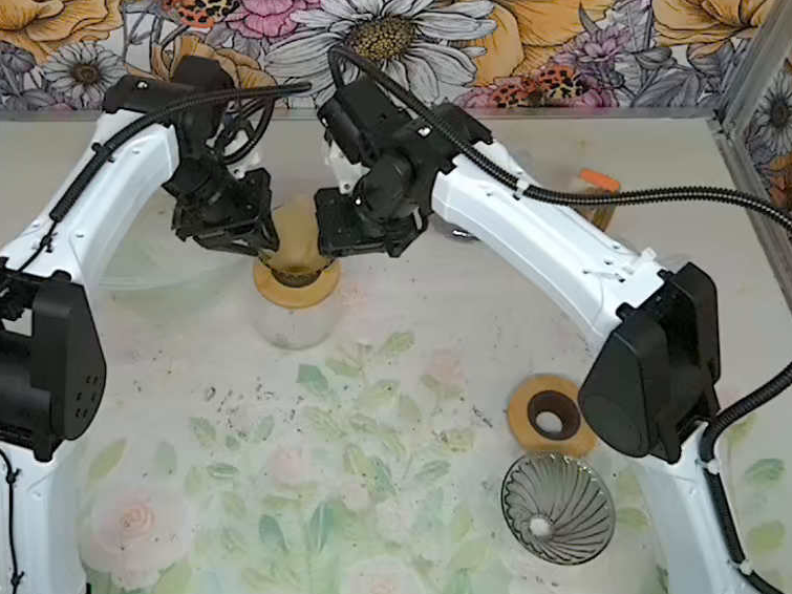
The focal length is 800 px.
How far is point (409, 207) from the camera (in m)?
0.731
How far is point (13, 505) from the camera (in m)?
0.587
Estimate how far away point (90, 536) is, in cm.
84.2
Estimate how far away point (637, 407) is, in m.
0.551
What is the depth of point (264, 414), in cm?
93.1
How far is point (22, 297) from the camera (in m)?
0.560
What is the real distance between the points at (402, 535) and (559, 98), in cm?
73.4
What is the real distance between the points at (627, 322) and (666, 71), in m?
0.828
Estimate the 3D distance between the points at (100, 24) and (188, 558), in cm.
73.1
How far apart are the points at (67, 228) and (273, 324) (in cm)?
47.4
